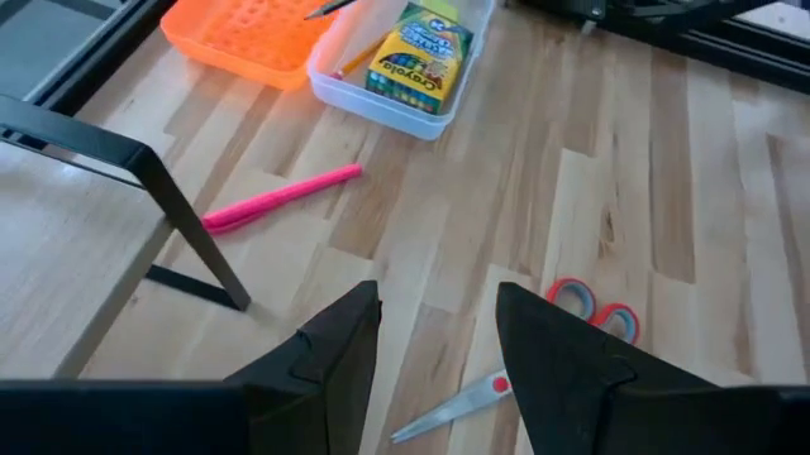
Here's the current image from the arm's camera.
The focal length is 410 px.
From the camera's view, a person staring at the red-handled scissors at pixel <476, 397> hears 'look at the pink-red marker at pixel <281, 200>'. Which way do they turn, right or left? left
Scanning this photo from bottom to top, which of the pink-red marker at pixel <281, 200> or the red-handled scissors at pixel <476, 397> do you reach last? the pink-red marker
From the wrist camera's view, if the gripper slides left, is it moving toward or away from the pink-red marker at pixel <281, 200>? toward
